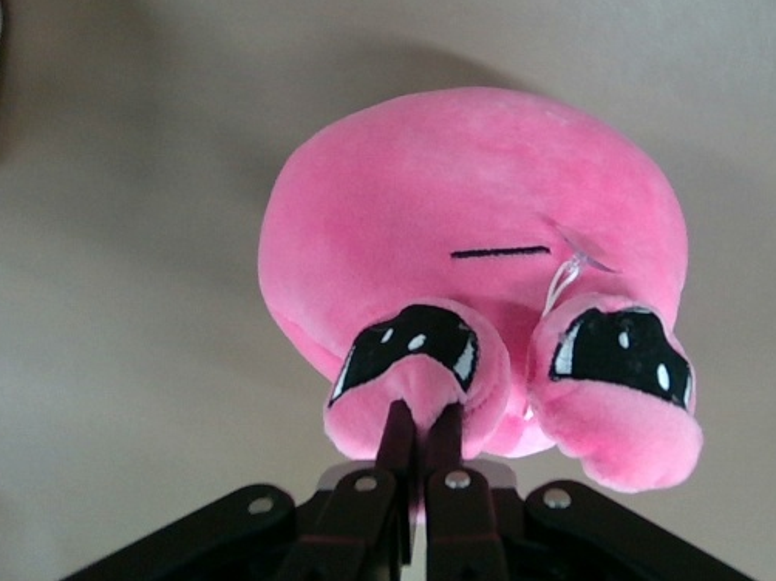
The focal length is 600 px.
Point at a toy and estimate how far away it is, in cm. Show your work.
Pixel: (478, 215)
Edges: (259, 253), (679, 305)
Size in the image = √((679 − 259)² + (305 − 253)²) = 423 px
True size ≈ 16.4 cm
Depth = focal length × true size / size in the image = 600 × 16.4 / 423 = 23.3 cm
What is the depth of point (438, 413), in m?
0.15
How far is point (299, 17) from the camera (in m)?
0.39
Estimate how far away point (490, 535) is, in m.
0.10
